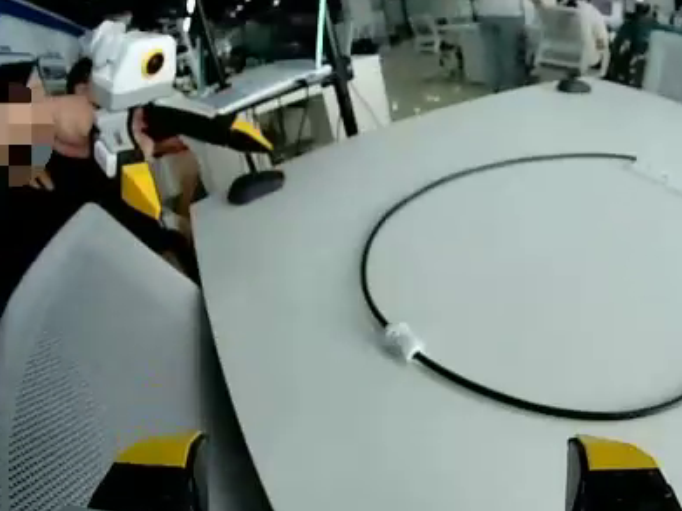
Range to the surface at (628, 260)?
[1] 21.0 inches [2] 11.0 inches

2

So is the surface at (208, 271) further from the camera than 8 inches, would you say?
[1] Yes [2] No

1

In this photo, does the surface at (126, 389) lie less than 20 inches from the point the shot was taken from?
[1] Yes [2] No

1

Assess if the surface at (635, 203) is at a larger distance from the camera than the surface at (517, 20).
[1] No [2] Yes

1

